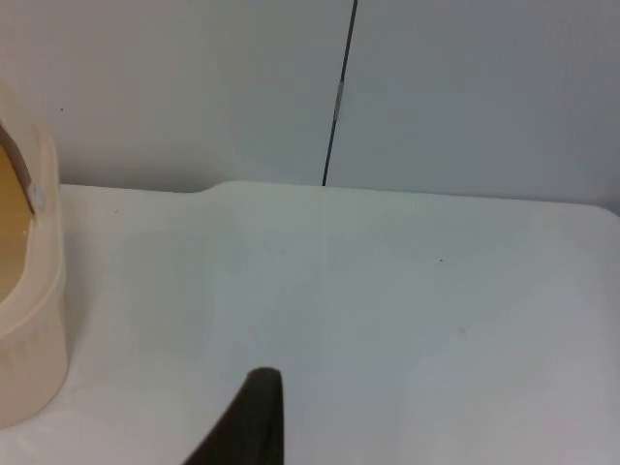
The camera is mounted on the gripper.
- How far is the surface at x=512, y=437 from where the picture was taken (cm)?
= 52.5
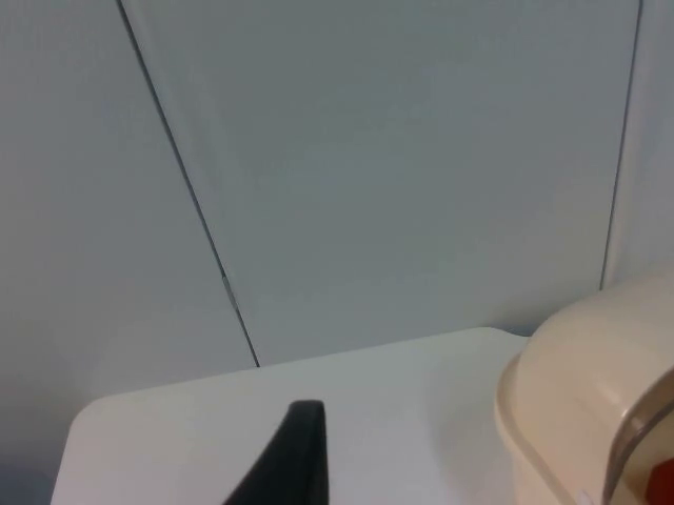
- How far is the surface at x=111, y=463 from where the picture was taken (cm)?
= 67.8
